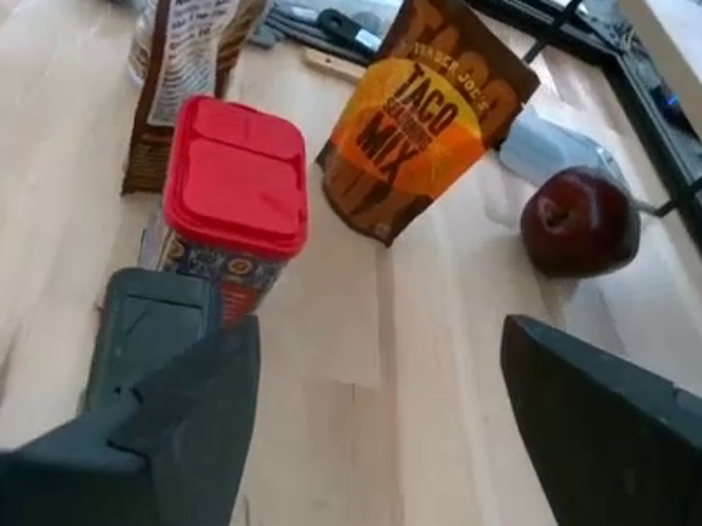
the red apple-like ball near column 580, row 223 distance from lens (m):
0.34
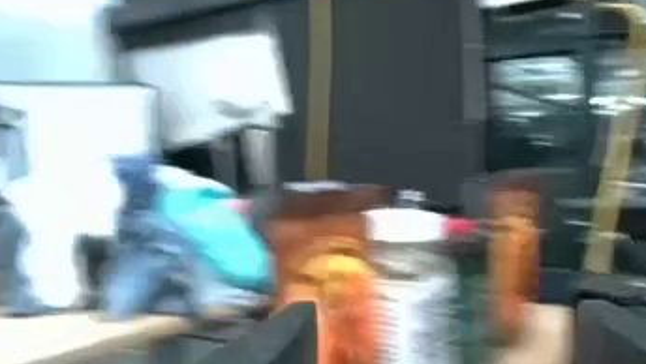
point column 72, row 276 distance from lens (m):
1.35
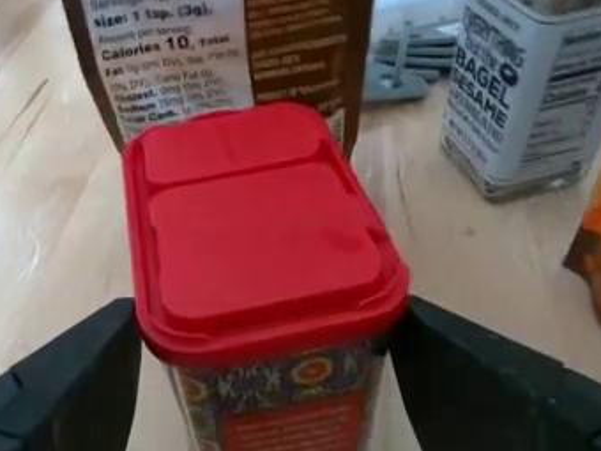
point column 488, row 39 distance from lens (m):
0.20
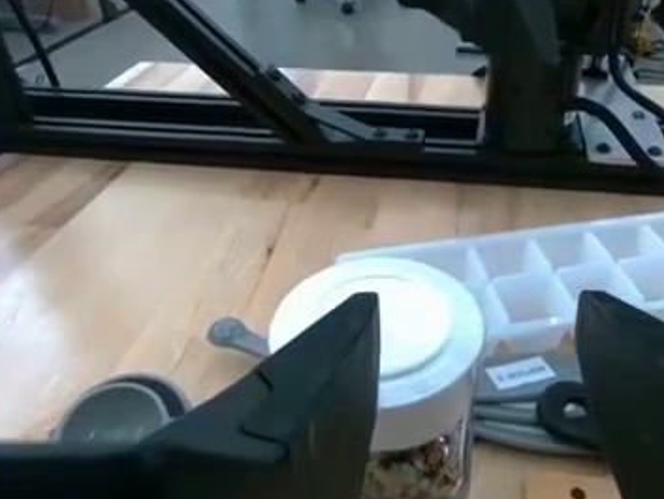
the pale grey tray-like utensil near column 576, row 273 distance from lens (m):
0.26
